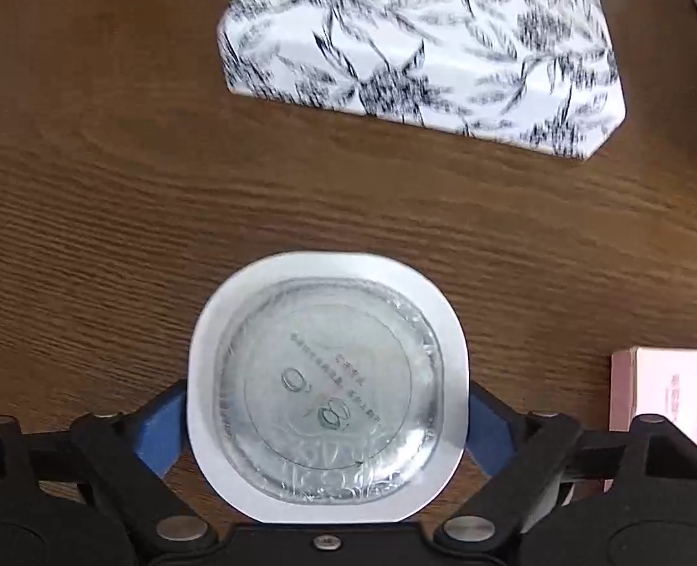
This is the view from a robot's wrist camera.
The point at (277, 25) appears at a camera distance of 17.1cm.
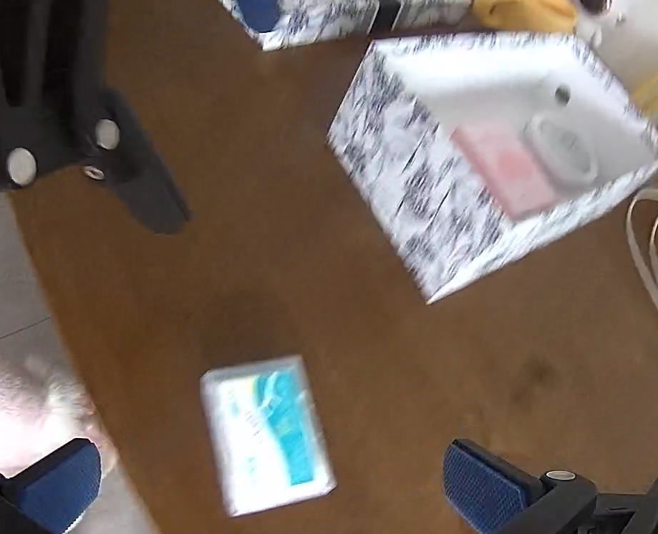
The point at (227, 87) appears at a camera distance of 43.7cm.
